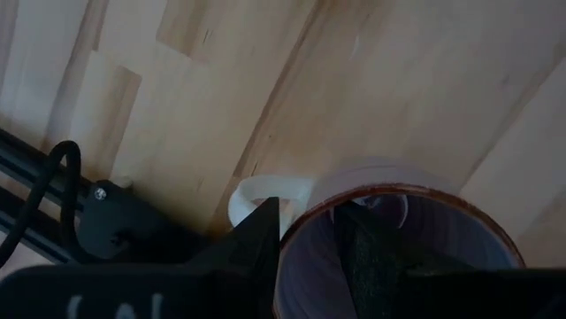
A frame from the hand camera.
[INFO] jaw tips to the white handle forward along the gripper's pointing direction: 0.088 m.
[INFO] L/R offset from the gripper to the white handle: Left by 0.010 m.
